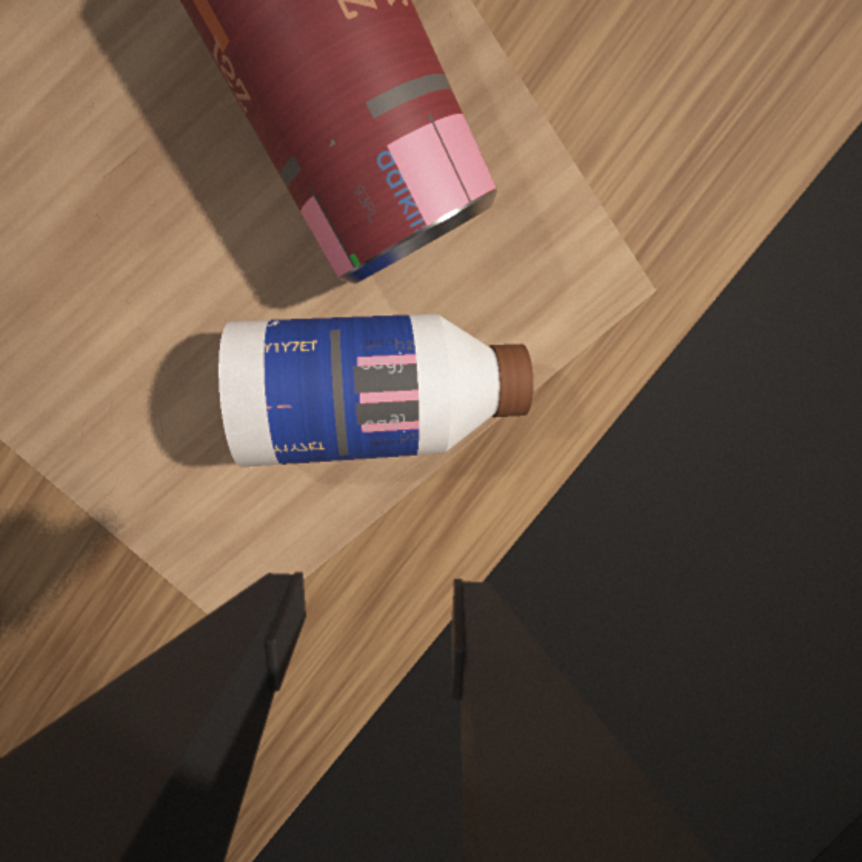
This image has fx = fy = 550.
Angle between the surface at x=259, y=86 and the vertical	41 degrees
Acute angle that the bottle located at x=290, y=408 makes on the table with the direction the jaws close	3 degrees
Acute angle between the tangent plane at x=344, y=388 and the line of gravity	78 degrees
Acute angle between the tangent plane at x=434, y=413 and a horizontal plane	10 degrees
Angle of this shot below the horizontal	73 degrees
